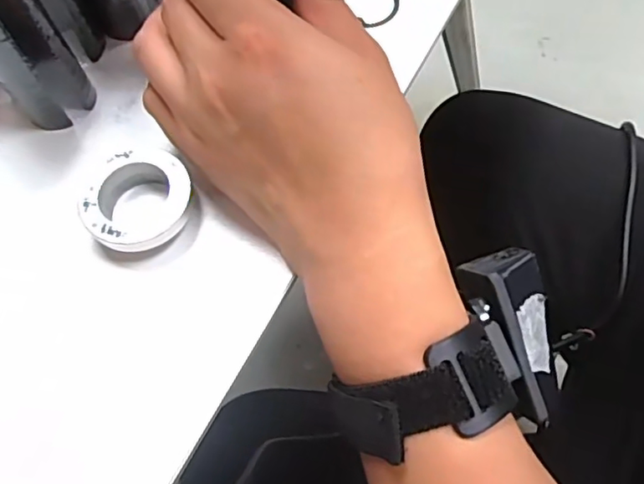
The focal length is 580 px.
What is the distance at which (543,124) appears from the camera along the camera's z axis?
1.749 feet

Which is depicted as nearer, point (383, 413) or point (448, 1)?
point (383, 413)

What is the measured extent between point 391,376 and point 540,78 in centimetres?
114.8

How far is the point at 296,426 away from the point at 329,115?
0.345m

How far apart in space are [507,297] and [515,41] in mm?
1142

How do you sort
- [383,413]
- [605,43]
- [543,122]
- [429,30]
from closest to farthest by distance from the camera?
1. [383,413]
2. [429,30]
3. [543,122]
4. [605,43]

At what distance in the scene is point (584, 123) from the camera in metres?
0.523

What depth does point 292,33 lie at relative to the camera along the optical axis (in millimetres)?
208

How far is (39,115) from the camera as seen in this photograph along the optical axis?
0.968ft

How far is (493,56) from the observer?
122.8 centimetres

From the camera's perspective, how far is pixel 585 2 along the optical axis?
4.135ft

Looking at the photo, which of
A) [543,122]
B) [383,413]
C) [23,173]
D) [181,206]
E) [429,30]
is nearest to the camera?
[383,413]

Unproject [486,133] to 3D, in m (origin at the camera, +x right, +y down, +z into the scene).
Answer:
(0.153, -0.101, 0.543)

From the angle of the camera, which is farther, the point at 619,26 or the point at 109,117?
the point at 619,26

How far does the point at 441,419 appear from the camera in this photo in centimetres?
20.5

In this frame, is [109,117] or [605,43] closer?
[109,117]

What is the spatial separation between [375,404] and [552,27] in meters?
1.243

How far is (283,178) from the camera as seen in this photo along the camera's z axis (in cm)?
22.2

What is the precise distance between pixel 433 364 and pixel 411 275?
0.033 m

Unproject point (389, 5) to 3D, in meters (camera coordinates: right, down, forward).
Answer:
(0.037, -0.130, 0.321)

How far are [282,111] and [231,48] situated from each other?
0.029 m

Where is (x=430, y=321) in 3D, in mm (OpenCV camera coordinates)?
(39, 29, 212)

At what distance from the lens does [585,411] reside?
0.372m
